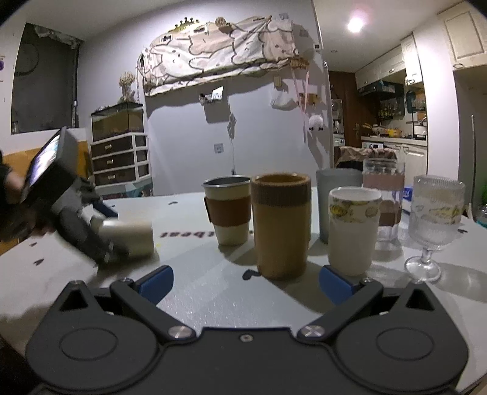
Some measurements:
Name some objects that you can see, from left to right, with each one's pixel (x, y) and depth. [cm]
drawer cabinet: [117, 176], 113.3 cm
glass tank: [124, 117], 107.0 cm
drawer cabinet: [124, 143], 108.2 cm
drawer cabinet: [127, 159], 110.9 cm
patterned fabric cover: [197, 54], 106.6 cm
brown cup: [281, 202], 23.2 cm
white plush toy: [316, 123], 114.3 cm
gray cup: [327, 179], 30.5 cm
patterned fabric cover: [348, 153], 117.2 cm
white cup: [354, 212], 21.4 cm
clear glass cup: [387, 176], 29.2 cm
drawer cabinet: [392, 62], 167.4 cm
drawer cabinet: [414, 75], 134.7 cm
drawer cabinet: [415, 157], 162.0 cm
clear glass cup: [437, 203], 17.5 cm

